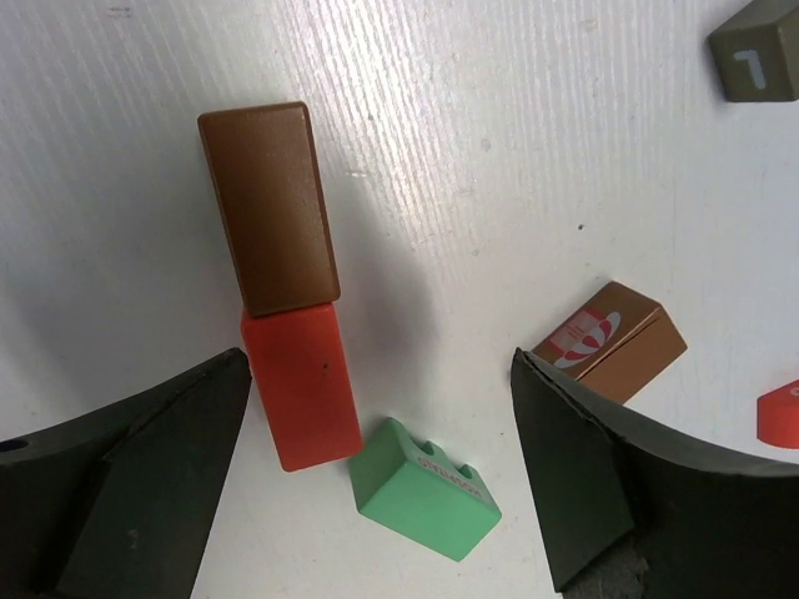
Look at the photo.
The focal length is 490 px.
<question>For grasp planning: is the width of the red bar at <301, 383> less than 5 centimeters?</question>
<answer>yes</answer>
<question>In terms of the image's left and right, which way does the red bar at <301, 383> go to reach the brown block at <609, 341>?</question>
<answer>right</answer>
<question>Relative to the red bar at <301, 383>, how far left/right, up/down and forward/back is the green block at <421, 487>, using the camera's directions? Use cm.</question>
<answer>4.1 centimeters right, 4.5 centimeters down and 2.9 centimeters forward</answer>
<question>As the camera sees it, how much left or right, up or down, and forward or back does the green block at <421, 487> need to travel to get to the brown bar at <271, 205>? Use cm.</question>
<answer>4.5 centimeters left, 10.0 centimeters up and 5.1 centimeters back</answer>
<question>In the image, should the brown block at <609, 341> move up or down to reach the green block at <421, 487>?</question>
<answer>down</answer>
